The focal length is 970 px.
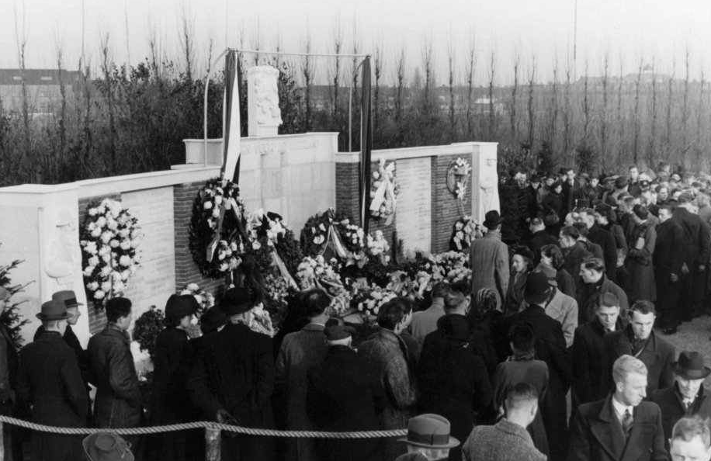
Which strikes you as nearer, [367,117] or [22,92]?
[367,117]

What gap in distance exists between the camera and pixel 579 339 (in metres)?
7.40

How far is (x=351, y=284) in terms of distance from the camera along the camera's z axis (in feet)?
48.2

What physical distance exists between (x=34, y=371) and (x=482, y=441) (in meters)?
3.52

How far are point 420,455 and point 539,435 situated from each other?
2.38 meters

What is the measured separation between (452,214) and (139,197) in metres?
8.57

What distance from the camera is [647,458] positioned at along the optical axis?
5686 mm

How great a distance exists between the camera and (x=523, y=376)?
21.3ft

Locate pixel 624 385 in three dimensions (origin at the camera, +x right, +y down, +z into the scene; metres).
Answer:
(1.56, 0.90, 5.63)

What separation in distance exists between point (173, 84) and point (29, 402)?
55.6ft

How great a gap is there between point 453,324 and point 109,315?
248cm

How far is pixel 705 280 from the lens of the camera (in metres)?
13.7

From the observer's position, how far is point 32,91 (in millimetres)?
20754

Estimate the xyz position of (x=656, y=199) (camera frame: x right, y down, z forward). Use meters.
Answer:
(4.98, -0.52, 16.12)

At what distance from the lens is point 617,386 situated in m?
5.68

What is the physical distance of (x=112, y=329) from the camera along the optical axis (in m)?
7.06

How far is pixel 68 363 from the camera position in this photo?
686 cm

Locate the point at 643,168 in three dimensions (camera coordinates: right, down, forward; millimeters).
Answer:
(9058, -1963, 30572)

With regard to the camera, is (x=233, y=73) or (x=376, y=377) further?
(x=233, y=73)

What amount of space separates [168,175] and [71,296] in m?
4.56

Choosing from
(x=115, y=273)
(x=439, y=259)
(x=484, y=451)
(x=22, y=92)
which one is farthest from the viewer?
(x=22, y=92)

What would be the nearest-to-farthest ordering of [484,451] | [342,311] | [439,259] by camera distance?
[484,451], [342,311], [439,259]

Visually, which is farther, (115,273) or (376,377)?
(115,273)
